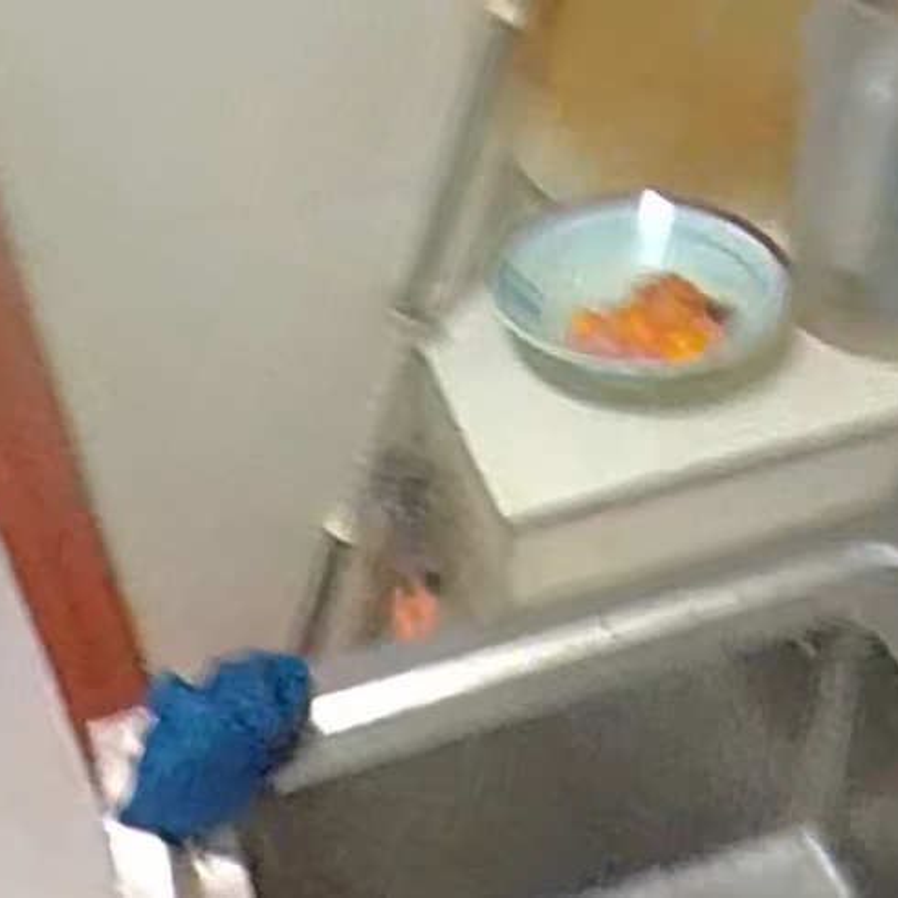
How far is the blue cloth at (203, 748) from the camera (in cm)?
80.5
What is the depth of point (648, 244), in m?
0.915
